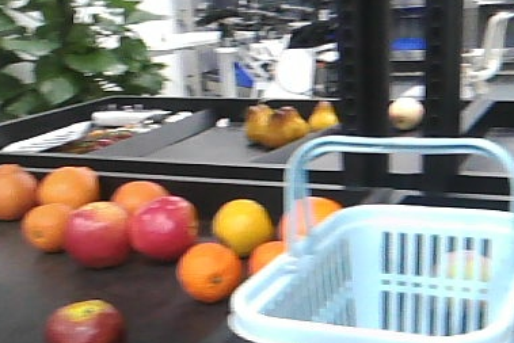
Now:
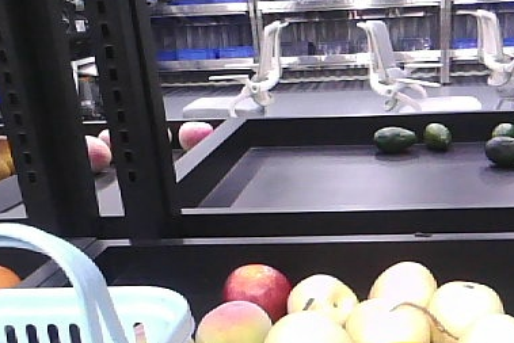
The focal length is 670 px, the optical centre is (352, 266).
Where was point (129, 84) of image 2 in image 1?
[446, 59]
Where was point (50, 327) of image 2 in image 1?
[418, 236]
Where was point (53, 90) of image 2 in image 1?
[377, 65]
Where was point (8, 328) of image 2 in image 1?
[385, 234]
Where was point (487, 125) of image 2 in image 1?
out of view
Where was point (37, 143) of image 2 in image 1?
[360, 106]
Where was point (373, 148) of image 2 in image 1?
out of view
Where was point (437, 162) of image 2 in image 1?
out of view
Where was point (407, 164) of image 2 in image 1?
out of view
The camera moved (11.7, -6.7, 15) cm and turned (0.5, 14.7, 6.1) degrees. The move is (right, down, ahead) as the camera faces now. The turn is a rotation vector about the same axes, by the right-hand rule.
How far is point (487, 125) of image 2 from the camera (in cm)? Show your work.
Match in image 1: out of view, so can't triangulate
Estimated depth ≈ 154.9 cm
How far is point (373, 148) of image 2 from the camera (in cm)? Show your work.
Match in image 1: out of view, so can't triangulate
Estimated depth ≈ 153.4 cm
